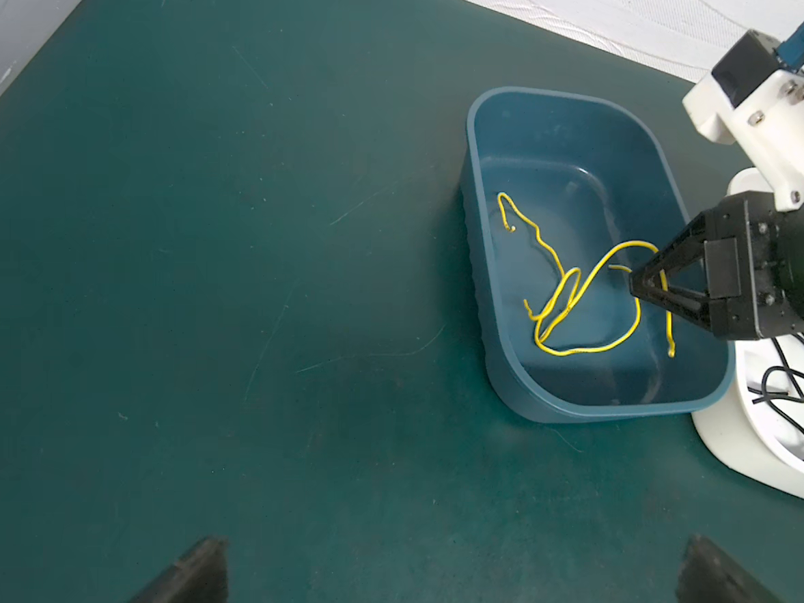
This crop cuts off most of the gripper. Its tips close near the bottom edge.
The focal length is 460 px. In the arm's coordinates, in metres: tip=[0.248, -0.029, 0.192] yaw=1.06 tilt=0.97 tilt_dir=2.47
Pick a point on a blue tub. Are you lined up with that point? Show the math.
Blue tub: pixel (561, 149)
Spot straight below the gripper: (367, 569)
Error right in the image ≈ 0.148 m
Error up in the image ≈ 0.307 m
Image right, in the arm's axes = (cos(yaw), sin(yaw)) = (cos(1.06), sin(1.06)) = (0.489, 0.872)
Image up, in the arm's axes = (-sin(yaw), cos(yaw)) = (-0.872, 0.489)
Move = error right × image right + error up × image up = 0.148 × (0.489, 0.872) + 0.307 × (-0.872, 0.489) = (-0.195, 0.279) m
Goal = tip + move = (0.248, -0.029) + (-0.195, 0.279) = (0.053, 0.250) m
Distance to move = √((-0.195)² + 0.279²) = 0.340 m
Lined up (within 0.02 m)? 0.340 ≥ 0.02, so no
